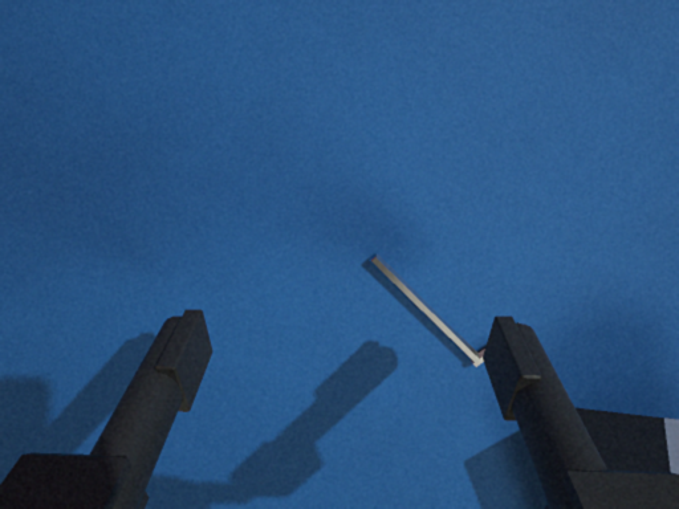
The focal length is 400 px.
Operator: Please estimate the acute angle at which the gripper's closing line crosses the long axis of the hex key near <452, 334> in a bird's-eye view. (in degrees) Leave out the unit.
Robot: 45
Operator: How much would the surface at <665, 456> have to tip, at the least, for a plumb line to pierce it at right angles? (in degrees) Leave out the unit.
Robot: 90
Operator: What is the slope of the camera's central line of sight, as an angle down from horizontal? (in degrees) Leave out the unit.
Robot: 69
